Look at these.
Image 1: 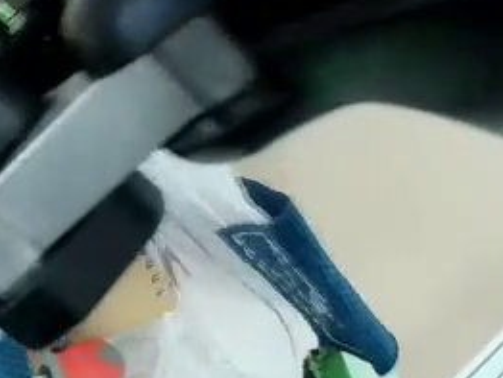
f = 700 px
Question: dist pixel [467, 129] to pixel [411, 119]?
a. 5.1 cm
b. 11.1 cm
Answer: a

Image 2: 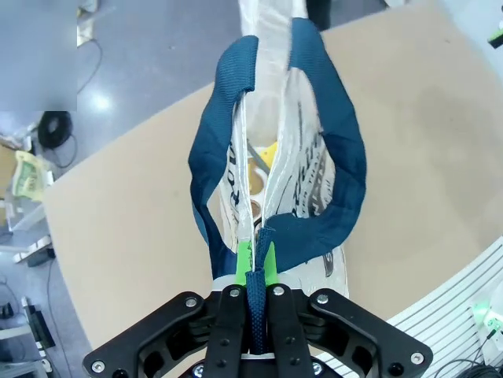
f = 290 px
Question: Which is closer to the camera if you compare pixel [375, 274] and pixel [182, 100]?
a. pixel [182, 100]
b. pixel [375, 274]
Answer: b

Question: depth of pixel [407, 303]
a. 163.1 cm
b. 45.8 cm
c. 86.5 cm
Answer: b

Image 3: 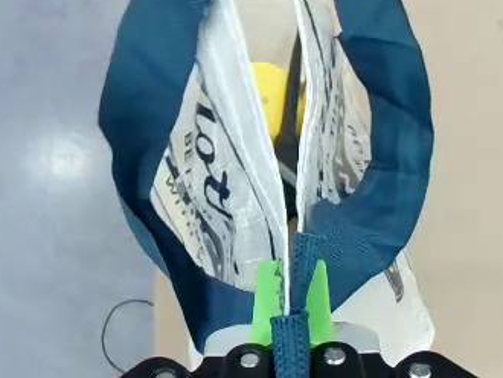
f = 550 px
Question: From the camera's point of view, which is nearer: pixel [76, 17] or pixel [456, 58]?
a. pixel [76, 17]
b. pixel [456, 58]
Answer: b

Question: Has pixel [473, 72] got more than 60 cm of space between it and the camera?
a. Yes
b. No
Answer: b

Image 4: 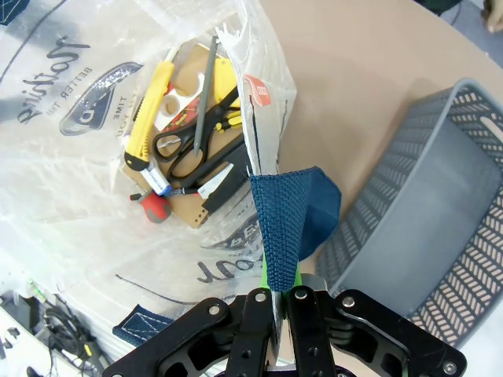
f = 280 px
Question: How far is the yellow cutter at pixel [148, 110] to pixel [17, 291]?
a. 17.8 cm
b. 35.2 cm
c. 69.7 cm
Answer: c

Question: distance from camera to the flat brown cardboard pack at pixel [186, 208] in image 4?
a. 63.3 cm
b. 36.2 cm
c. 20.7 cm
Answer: b

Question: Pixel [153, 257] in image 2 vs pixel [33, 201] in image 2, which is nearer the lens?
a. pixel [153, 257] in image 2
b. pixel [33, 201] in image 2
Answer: a

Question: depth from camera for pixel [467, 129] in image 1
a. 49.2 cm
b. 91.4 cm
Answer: a

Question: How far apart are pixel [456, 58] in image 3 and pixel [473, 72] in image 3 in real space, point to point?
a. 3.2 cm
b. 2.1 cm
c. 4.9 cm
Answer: b

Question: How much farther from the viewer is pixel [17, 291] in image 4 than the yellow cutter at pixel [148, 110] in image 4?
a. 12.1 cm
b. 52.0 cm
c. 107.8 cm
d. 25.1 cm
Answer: d

